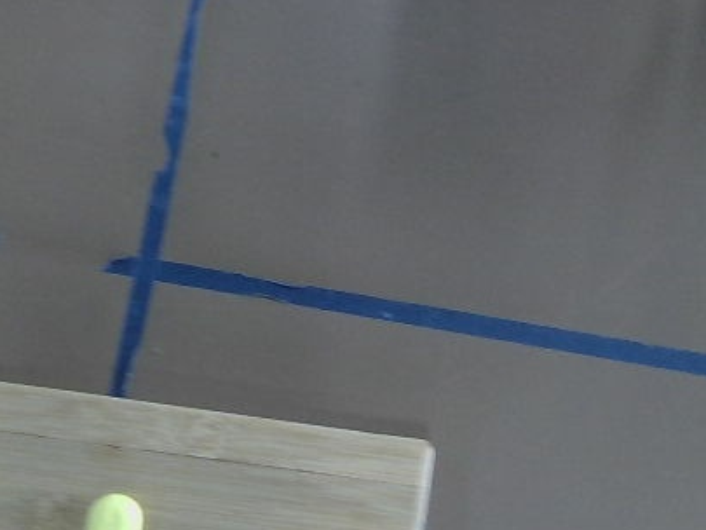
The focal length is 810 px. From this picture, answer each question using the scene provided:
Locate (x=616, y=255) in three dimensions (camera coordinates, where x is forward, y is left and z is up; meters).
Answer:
(0.371, -0.120, 0.004)

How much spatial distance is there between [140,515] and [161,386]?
0.189 feet

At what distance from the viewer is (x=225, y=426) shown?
0.350 meters

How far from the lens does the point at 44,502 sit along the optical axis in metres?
0.347

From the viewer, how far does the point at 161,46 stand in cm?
37.7

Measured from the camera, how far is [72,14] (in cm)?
37.8

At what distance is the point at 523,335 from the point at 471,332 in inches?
0.93

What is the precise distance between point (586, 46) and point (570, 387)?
0.516 ft

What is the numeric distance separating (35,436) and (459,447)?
0.618 ft

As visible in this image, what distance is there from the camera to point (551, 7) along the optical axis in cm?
37.9

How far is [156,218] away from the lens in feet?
1.220

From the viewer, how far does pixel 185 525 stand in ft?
1.135

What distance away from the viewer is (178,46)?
377mm

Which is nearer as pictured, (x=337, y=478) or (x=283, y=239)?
(x=337, y=478)

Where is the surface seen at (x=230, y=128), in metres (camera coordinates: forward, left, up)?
(0.375, 0.057, 0.063)

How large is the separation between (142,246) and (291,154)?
82 millimetres

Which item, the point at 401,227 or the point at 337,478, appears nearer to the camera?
the point at 337,478

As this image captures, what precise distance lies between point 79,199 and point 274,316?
0.106 metres

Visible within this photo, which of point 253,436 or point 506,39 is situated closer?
point 253,436

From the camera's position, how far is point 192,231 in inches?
14.63

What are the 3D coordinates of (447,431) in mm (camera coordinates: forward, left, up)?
(366, -43, -76)
